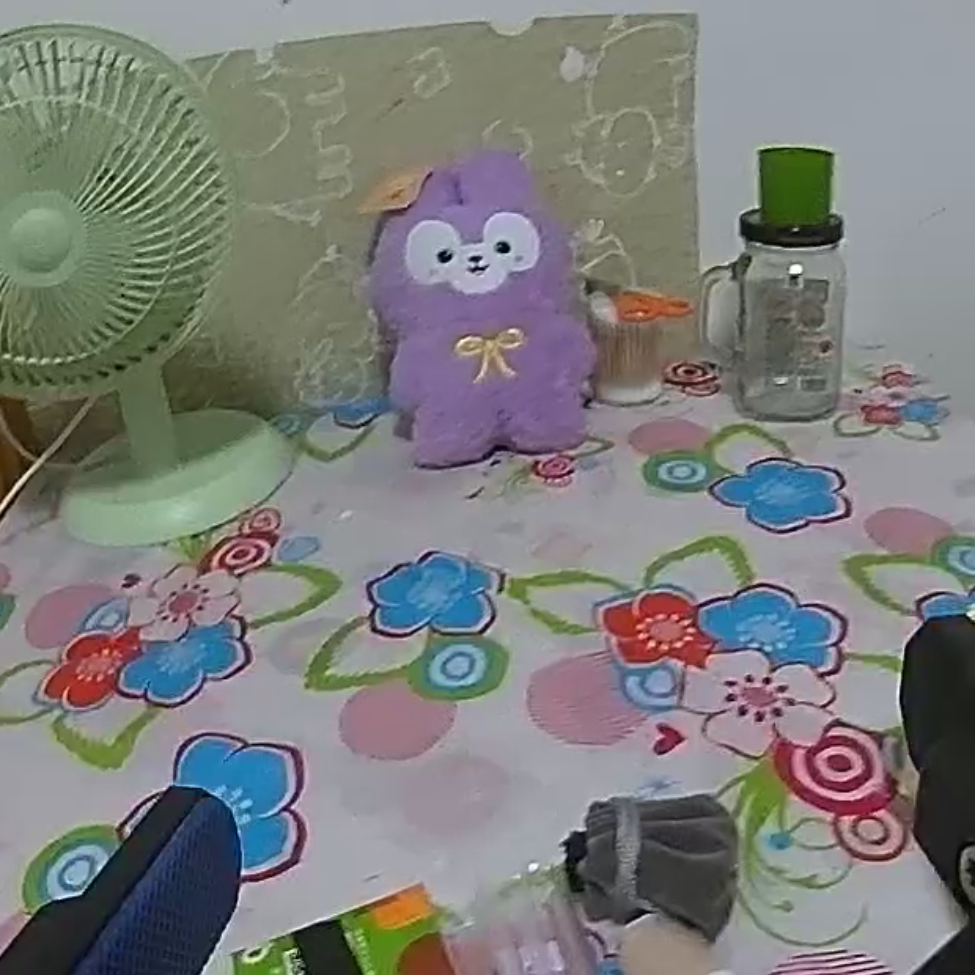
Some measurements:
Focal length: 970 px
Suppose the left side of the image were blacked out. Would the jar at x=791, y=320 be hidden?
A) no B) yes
A
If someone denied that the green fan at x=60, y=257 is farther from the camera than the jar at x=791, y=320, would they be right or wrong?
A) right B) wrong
A
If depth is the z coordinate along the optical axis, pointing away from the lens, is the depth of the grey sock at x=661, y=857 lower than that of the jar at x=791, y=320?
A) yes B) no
A
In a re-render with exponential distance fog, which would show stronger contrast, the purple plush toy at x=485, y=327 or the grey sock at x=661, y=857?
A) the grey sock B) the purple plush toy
A
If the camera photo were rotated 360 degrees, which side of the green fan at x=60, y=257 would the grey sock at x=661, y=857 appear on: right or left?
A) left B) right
B
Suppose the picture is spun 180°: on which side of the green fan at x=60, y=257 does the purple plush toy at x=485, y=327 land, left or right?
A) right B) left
B
